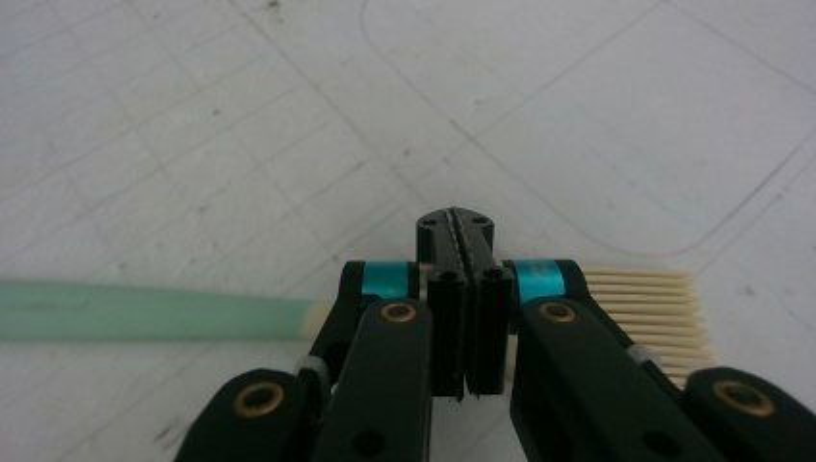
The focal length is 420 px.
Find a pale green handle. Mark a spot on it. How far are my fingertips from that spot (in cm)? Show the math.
Where the fingertips would meet: pixel (440, 255), depth ~ 11.2 cm
Pale green handle: pixel (49, 310), depth ~ 11.0 cm
Ahead = object depth - fingertip depth = 11.0 - 11.2 = -0.2 cm
Right of the fingertips ~ -10.4 cm
Down from the fingertips ~ 1.5 cm
Straight-line distance = sqrt(ahead**2 + right**2 + down**2) = sqrt((-0.2)**2 + (-10.4)**2 + 1.5**2) = 10.5 cm
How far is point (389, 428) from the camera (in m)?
0.048
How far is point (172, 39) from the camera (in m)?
0.151
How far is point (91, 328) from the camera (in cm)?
10.8
